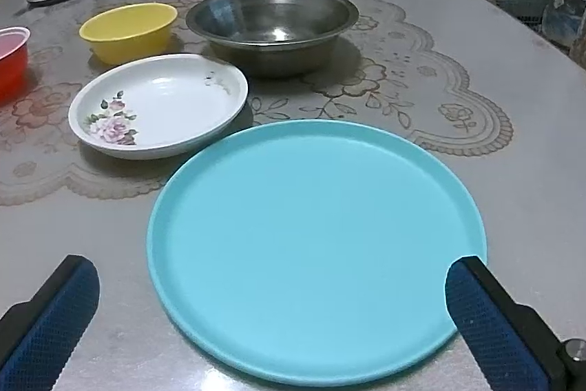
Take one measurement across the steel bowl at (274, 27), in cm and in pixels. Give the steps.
Real span ≈ 13.9 cm
Edges: (193, 32), (344, 32)
Span in the image = 344 - 193 = 151 px
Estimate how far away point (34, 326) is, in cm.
7.0
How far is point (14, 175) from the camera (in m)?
0.30
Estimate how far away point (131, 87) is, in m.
0.39
